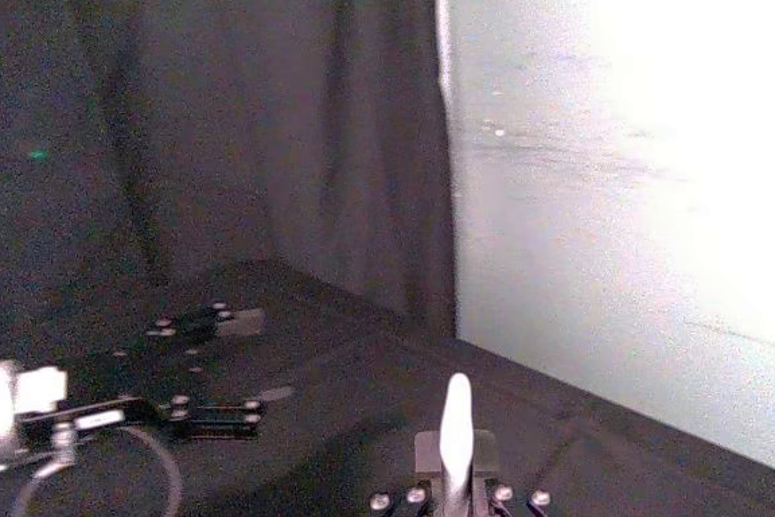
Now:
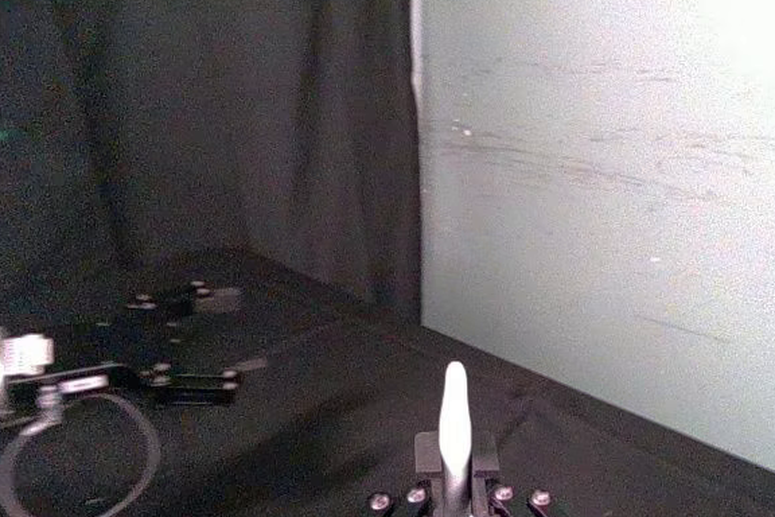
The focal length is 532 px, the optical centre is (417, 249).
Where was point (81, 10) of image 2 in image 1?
[103, 26]
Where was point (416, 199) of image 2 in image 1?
[447, 204]
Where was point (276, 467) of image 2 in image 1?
[302, 502]
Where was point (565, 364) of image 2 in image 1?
[609, 373]
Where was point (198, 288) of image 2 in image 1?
[220, 311]
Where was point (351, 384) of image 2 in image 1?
[381, 407]
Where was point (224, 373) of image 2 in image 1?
[245, 404]
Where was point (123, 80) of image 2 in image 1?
[146, 94]
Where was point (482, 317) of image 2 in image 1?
[519, 323]
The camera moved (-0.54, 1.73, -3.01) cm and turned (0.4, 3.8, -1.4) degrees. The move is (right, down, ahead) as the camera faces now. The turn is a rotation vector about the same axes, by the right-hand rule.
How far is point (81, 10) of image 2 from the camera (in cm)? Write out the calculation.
Same point in image 1: (103, 26)
Lens distortion: small
With the camera's turn undone = (103, 26) rotated by (-0.4, -3.8, 1.4) degrees = (60, 13)
Parallax in x = 60 − 81 = -21 px
Pixels from centre = 60 − 417 = -357 px
Depth = (focal length × move right − pixels from centre × move ahead) ÷ parallax = (532 × (-0.54) − (-357) × (-3.01)) ÷ (-21) = (-287.28 − 1074.57) ÷ (-21) = -1361.85 ÷ (-21) = 64.8 cm
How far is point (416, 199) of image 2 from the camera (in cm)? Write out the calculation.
Same point in image 1: (447, 204)
Lens distortion: small
With the camera's turn undone = (447, 204) rotated by (-0.4, -3.8, 1.4) degrees = (413, 208)
Parallax in y = 208 − 199 = 9 px, too small to triangulate
Estimated depth ≈ 93.3 cm
